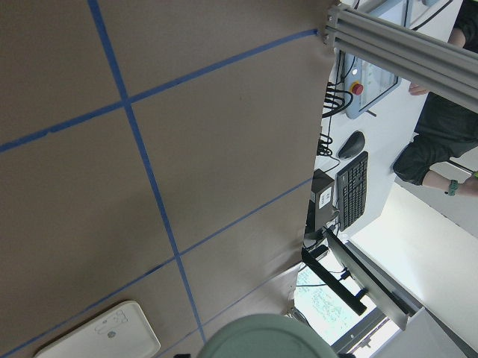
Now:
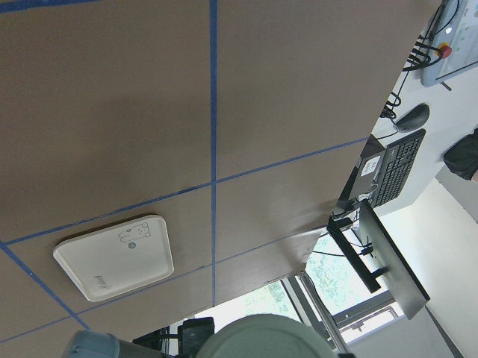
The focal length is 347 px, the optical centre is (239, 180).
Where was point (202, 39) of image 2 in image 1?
[130, 145]
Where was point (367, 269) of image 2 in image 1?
[349, 293]
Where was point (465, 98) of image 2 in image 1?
[393, 116]
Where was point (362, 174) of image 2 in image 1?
[320, 207]
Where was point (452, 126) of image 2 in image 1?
[390, 142]
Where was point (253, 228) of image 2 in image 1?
[229, 284]
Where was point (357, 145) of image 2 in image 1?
[304, 186]
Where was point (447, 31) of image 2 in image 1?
[353, 73]
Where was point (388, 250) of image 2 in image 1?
[360, 273]
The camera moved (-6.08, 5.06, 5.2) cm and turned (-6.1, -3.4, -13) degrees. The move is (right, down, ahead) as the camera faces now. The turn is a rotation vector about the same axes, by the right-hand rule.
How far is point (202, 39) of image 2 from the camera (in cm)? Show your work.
Same point in image 1: (130, 145)
Lens distortion: small
Corrected for the turn = (130, 145) rotated by (6.1, 3.4, 13) degrees = (165, 87)
Parallax in y = 87 - 39 = 48 px
Pixels from centre = 87 - 180 = -93 px
Depth = (focal length * move down - pixels from centre * move ahead) / parallax = (347 * 5.06 - (-93) * 5.2) / 48 = (1755.82 - (-483.6)) / 48 = 2239.42 / 48 = 46.7 cm
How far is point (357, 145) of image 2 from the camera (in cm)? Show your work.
Same point in image 1: (304, 186)
Lens distortion: small
Corrected for the turn = (304, 186) rotated by (6.1, 3.4, 13) degrees = (327, 166)
Parallax in x = 327 - 357 = -30 px
Pixels from centre = 327 - 239 = 88 px
Depth = (focal length * move right - pixels from centre * move ahead) / parallax = (347 * (-6.08) - 88 * 5.2) / (-30) = (-2109.76 - 457.6) / (-30) = -2567.36 / (-30) = 85.6 cm
